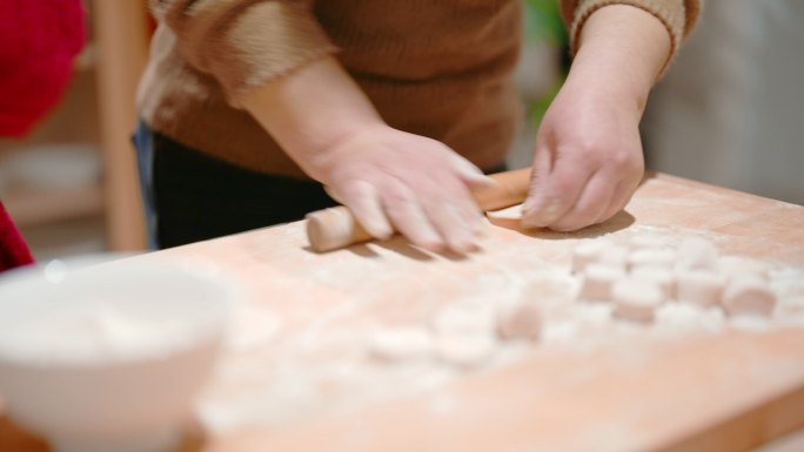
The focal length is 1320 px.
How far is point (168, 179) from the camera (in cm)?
164.8
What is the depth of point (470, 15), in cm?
157.2
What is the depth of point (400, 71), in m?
1.572
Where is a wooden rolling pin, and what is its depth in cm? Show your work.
Pixel: (350, 231)
Edge pixels: (308, 236), (529, 182)
Span in the image = sqrt((529 - 308)^2 + (236 - 182)^2) = 228 px
Real span: about 22.5 cm
Depth = focal length * real span / span in the image = 1320 * 22.5 / 228 = 130.3 cm
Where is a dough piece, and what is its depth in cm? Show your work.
Pixel: (401, 343)
Edge pixels: (368, 345), (431, 342)
Span in the image = sqrt((431 - 368)^2 + (345 - 342)^2) = 63 px
Real span: about 5.2 cm
Depth = focal length * real span / span in the image = 1320 * 5.2 / 63 = 109.0 cm
